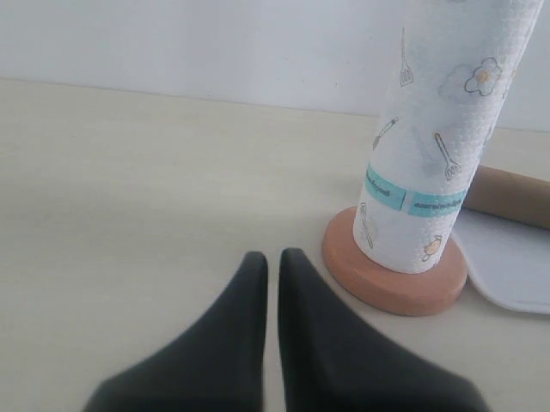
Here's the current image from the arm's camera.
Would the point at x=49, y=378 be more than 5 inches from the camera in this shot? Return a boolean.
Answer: True
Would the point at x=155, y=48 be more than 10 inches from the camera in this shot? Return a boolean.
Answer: True
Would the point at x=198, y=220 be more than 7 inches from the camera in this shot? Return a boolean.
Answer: True
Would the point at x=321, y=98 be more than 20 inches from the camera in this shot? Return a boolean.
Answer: True
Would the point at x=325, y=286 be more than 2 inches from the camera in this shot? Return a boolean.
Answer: True
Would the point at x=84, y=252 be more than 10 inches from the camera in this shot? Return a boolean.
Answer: True
